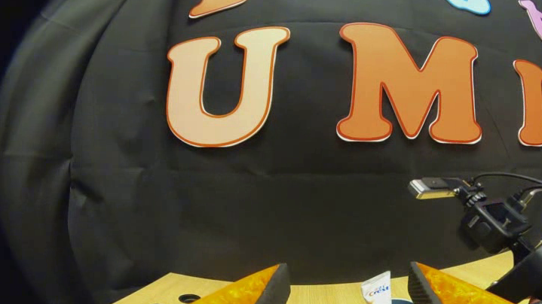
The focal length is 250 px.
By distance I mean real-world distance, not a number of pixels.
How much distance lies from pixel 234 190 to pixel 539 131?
92.4 centimetres

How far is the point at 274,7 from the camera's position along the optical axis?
0.53m

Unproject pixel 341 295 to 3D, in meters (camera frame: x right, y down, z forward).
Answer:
(0.139, 0.390, 0.464)

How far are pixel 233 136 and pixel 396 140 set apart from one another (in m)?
0.36

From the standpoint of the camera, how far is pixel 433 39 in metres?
0.46

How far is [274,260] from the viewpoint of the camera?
536 mm

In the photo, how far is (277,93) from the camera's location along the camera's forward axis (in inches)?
20.39

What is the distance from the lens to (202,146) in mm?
543

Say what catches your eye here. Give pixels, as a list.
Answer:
- toothpaste (379, 296)

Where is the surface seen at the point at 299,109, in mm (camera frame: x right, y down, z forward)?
(59, -104, 510)

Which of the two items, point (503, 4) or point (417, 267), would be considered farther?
point (503, 4)

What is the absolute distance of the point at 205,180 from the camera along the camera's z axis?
0.55 metres

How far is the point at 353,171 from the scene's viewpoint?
498 mm

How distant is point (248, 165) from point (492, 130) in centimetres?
63.6

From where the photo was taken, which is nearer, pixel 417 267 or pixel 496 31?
pixel 417 267

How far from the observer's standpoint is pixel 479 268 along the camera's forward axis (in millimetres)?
403

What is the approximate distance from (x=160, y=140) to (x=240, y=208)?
0.905ft
